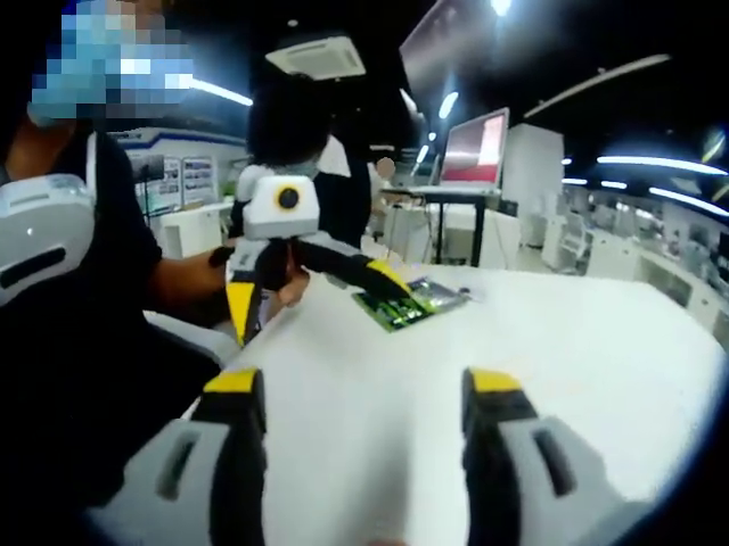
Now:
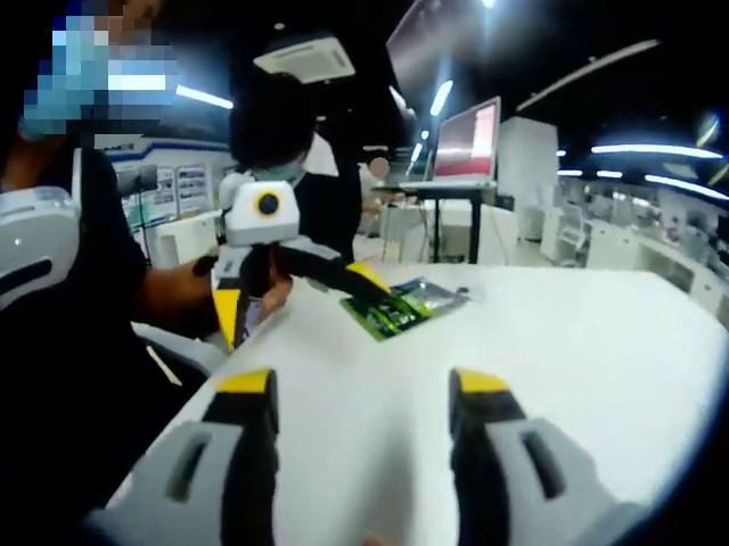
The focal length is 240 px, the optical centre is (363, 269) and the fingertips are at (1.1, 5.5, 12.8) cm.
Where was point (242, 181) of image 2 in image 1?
[260, 175]
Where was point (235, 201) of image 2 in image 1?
[254, 194]
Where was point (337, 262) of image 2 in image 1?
[357, 258]
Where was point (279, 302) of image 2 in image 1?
[295, 297]
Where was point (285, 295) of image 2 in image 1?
[301, 290]
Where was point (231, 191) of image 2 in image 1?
[250, 184]
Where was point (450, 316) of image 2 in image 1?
[452, 315]
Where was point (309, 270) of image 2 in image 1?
[327, 265]
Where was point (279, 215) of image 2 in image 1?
[299, 210]
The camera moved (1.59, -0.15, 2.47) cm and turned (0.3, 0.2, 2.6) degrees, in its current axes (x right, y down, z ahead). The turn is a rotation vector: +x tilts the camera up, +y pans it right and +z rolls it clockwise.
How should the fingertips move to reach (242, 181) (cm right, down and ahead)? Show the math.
In image 1: (260, 175)
Lens distortion: too large to triangulate
Depth by eye ≈ 21.1 cm
Right of the camera ≈ -12.5 cm
Down from the camera ≈ -9.0 cm
Offset = (right, down, depth) - fingertips = (-12.5, -9.0, 21.1) - (1.1, 5.5, 12.8) = (-13.6, -14.5, 8.3) cm
Is that point where the fingertips would close? no
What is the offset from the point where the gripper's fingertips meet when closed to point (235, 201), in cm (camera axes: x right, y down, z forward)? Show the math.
In image 1: (254, 194)
Lens distortion: too large to triangulate
Depth by eye ≈ 20.6 cm
Right of the camera ≈ -12.7 cm
Down from the camera ≈ -6.7 cm
Offset = (right, down, depth) - fingertips = (-12.7, -6.7, 20.6) - (1.1, 5.5, 12.8) = (-13.8, -12.2, 7.8) cm
Is that point where the fingertips would close? no
